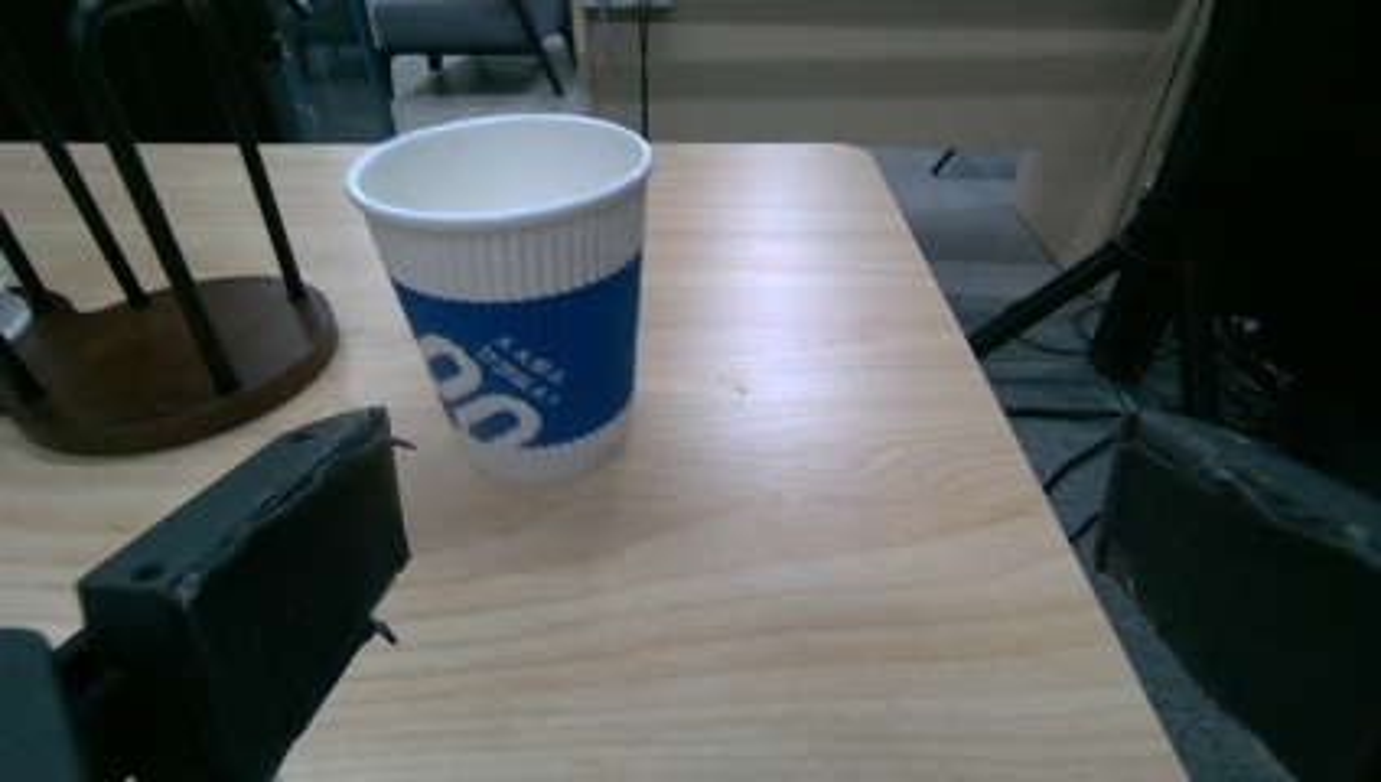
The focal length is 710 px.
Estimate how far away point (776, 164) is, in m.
0.45
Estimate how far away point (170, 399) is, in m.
0.24
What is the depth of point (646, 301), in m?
0.31
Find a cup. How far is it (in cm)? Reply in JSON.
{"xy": [506, 294], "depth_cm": 17.1}
